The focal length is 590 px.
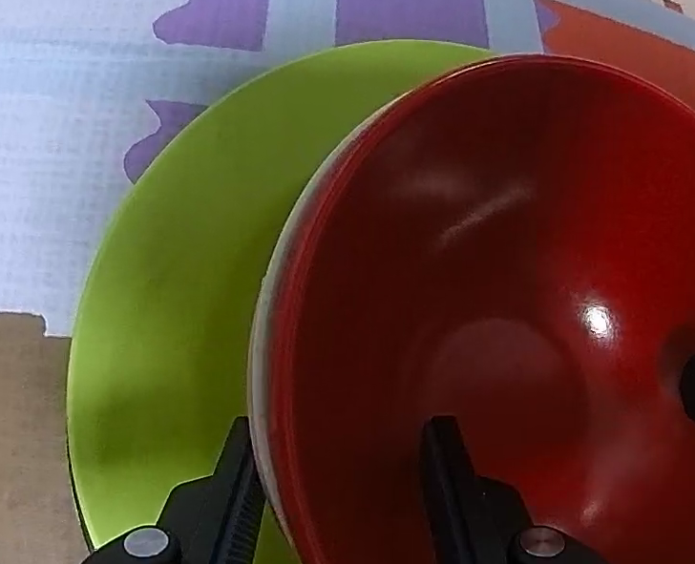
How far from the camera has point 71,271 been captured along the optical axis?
0.508 ft

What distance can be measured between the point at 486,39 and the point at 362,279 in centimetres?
14.0

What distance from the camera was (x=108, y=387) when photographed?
125mm

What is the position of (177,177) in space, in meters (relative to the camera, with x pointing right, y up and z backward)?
(-0.042, 0.026, -0.140)

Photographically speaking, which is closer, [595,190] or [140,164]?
[595,190]

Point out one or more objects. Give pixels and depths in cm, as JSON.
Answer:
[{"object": "lime green plate", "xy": [172, 285], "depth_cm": 13.5}]

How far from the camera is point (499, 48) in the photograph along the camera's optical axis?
8.18 inches

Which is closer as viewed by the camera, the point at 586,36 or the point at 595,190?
the point at 595,190

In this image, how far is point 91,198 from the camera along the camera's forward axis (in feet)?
0.528

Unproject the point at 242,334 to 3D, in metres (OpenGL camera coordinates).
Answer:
(-0.025, -0.013, -0.139)

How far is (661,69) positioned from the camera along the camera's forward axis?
227 mm

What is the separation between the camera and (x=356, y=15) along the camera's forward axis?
196mm

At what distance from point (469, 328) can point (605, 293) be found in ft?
0.115

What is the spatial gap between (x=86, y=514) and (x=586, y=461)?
119 mm

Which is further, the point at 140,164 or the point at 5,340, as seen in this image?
the point at 140,164

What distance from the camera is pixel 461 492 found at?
91 millimetres

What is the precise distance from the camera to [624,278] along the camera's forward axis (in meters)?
0.129

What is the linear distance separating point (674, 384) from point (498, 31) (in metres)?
0.150
